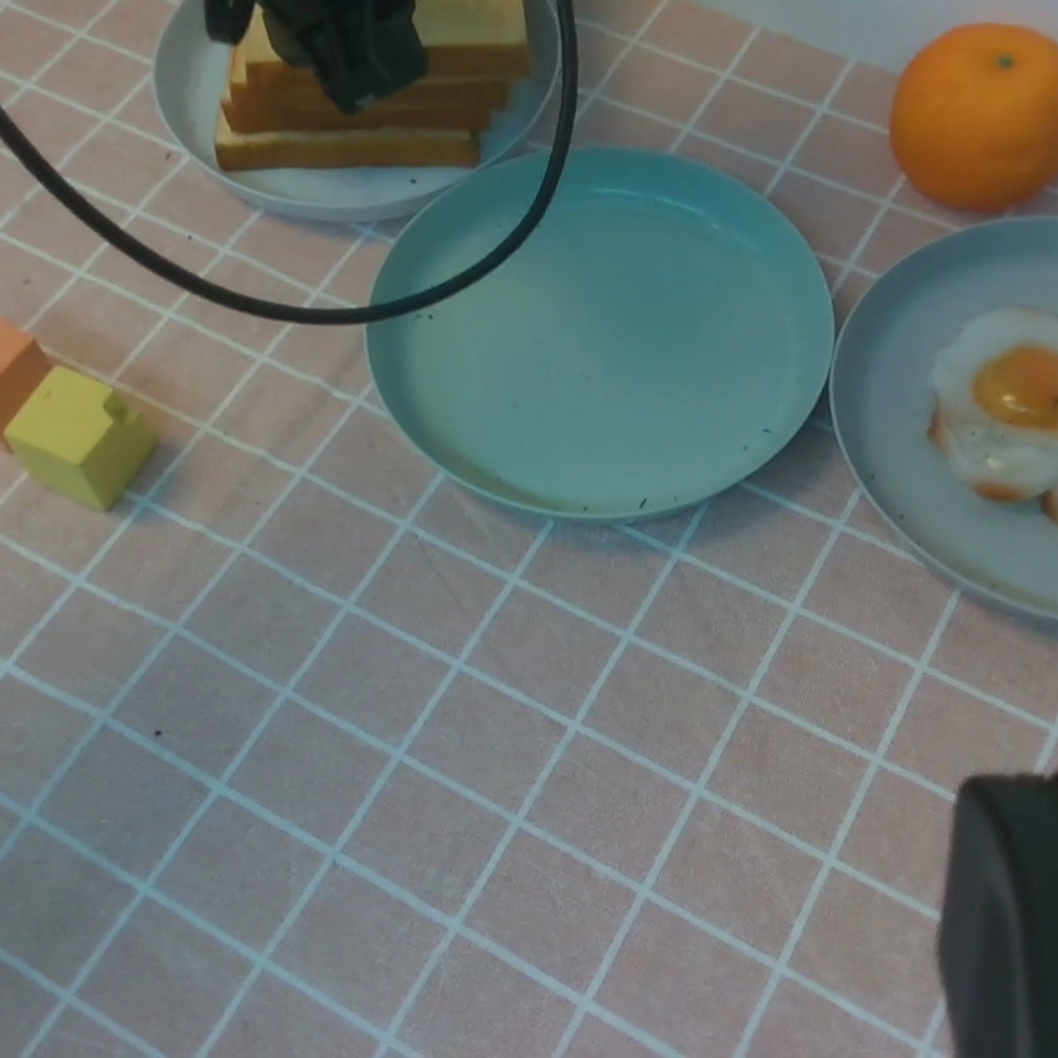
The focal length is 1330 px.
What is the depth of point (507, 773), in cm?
45.8
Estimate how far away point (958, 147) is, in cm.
54.3
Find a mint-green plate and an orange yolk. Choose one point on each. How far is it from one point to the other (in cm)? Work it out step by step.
Mint-green plate: pixel (600, 384), depth ≈ 53.7 cm
Orange yolk: pixel (1032, 391), depth ≈ 50.8 cm
Offset across the image ≈ 16.2 cm
Depth offset = 53.7 − 50.8 = 2.9 cm
Straight-line distance = √(offset across the image² + depth offset²) = √(16.2² + 2.9²) = 16.5 cm
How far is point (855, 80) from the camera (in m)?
0.620
